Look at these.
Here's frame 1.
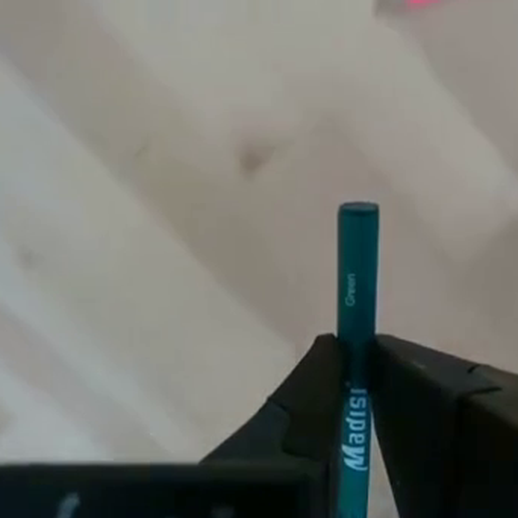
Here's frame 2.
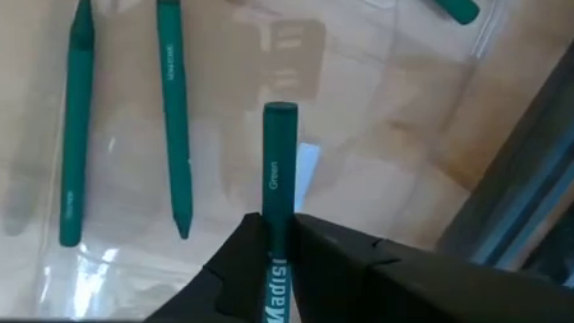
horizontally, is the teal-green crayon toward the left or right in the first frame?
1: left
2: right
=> 2
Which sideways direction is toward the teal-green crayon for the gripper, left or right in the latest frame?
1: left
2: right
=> 1
